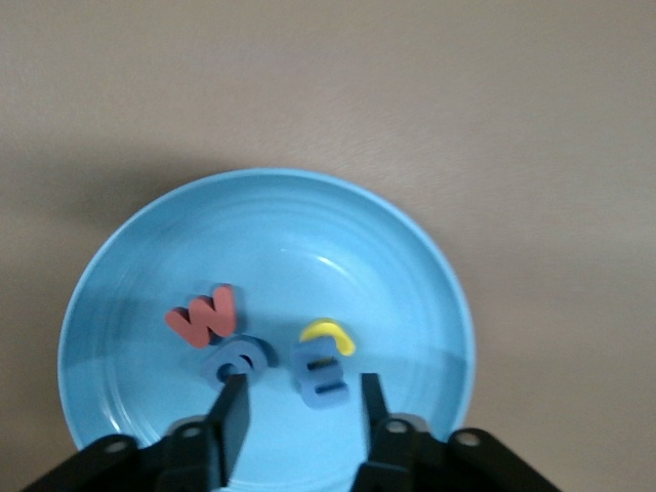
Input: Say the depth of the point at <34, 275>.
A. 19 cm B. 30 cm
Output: A
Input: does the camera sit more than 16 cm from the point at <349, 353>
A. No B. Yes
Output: B
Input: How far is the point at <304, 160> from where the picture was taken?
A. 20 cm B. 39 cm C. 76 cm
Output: A
